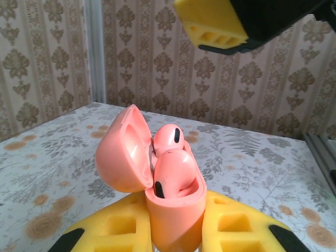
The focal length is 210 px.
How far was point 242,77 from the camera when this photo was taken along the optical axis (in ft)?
2.125

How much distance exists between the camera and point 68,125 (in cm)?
60.3

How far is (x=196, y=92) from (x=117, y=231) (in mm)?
674

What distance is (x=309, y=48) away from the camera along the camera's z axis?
561 millimetres

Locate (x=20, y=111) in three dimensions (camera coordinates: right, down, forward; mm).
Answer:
(-390, -38, 568)

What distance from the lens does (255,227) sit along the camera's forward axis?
6.1 centimetres

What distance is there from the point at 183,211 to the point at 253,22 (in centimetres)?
16.5

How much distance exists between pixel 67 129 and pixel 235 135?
463 mm

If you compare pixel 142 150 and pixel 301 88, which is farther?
pixel 301 88

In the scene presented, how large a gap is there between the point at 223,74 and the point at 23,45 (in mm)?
557

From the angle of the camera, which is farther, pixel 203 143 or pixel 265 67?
pixel 265 67

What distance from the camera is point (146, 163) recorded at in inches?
2.88

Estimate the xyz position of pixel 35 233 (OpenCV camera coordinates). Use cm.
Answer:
(-17.8, 14.5, 28.9)

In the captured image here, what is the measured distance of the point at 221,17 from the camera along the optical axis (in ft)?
0.504

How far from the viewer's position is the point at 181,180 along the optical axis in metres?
0.071

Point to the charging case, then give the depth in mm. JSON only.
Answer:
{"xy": [178, 198], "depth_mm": 67}

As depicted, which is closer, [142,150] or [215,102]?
[142,150]

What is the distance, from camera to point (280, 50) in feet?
1.923
